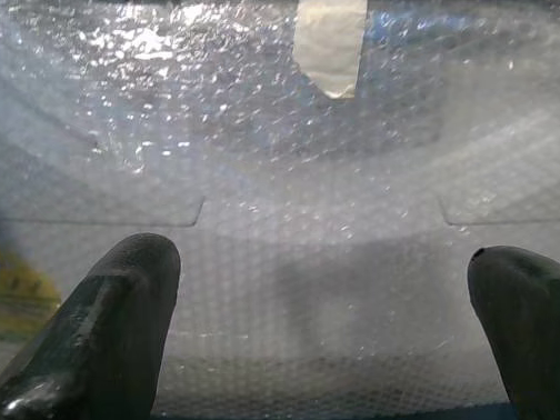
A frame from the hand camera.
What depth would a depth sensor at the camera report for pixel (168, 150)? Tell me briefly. Its depth is about 23.9 cm.
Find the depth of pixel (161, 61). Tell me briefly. I'd say 22.4 cm.
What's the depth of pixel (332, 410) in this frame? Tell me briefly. Roughly 34.6 cm from the viewpoint.
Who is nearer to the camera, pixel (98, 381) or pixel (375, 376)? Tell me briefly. Pixel (98, 381) is closer to the camera.
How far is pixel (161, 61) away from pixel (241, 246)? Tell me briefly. About 10.9 cm apart.
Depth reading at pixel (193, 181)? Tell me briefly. Close to 24.6 cm.
